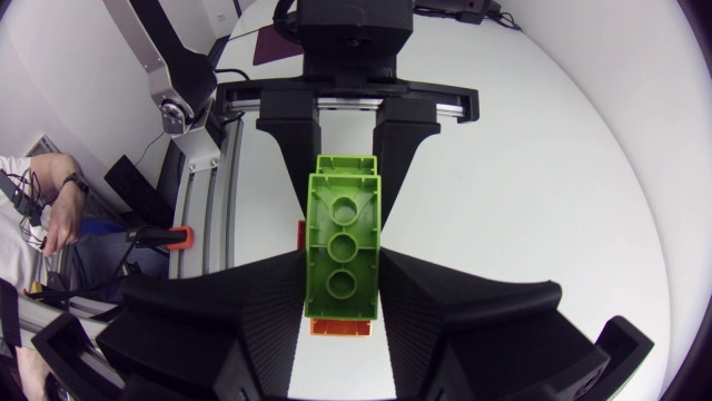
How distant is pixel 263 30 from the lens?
62.1 centimetres

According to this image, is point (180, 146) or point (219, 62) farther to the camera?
point (219, 62)

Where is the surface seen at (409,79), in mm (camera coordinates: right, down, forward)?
(122, -207, 445)

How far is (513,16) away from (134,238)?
3.874 feet

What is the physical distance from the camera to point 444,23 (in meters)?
0.59

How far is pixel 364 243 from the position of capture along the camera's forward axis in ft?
0.38

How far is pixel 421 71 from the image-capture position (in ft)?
1.50

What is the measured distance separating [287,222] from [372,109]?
211 mm

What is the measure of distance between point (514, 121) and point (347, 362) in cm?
46.3

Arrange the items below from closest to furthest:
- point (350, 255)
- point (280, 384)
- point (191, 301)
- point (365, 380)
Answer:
1. point (191, 301)
2. point (280, 384)
3. point (350, 255)
4. point (365, 380)

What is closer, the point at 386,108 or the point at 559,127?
the point at 386,108

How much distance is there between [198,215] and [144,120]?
1401 mm

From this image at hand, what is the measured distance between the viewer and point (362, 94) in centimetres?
13.2

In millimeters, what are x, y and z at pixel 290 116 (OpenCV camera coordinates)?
(-29, -37, 126)

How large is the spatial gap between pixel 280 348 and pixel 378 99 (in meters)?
0.13

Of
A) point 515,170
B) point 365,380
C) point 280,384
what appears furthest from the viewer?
point 515,170

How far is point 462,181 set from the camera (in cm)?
32.8

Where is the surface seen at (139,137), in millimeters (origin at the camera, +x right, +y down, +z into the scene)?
(-1211, -294, 1096)

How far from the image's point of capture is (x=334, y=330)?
11.4 centimetres

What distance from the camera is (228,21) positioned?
2.04 metres

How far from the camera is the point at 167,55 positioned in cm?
20.5

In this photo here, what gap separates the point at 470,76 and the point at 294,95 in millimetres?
472
